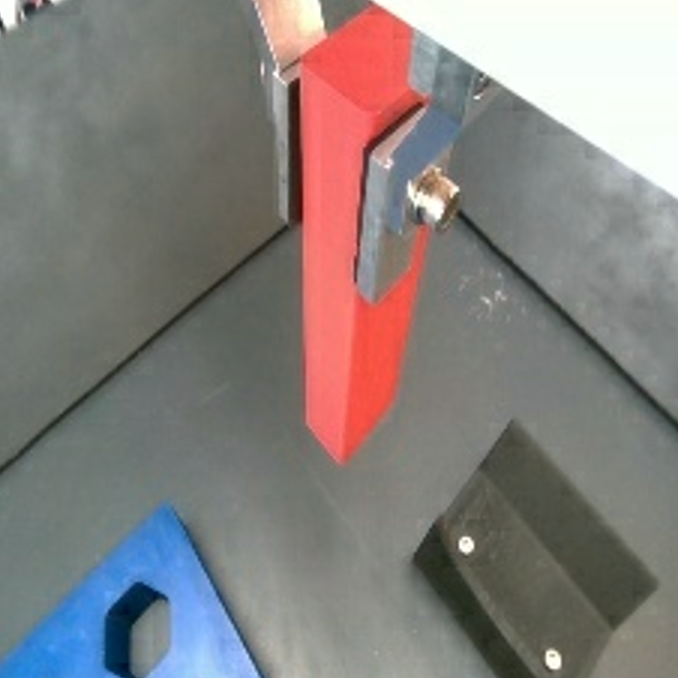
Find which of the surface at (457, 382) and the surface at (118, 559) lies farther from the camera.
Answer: surface at (457, 382)
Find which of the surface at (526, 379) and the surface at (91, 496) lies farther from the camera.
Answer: surface at (526, 379)
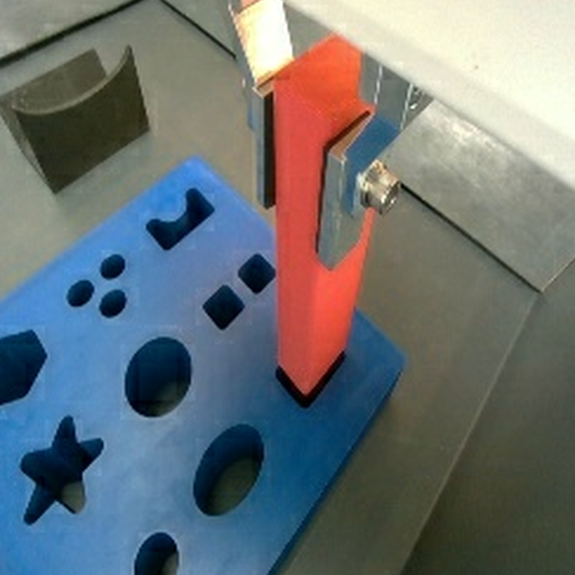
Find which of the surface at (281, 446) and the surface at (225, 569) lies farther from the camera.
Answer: surface at (281, 446)
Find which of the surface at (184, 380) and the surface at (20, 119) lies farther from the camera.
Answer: surface at (20, 119)
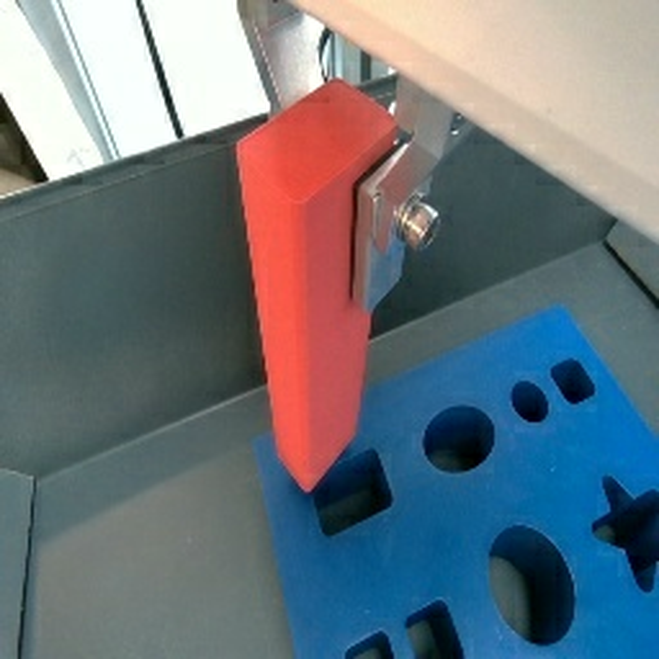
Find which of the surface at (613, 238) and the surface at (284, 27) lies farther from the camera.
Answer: surface at (613, 238)
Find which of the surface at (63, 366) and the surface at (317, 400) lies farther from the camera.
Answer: surface at (63, 366)
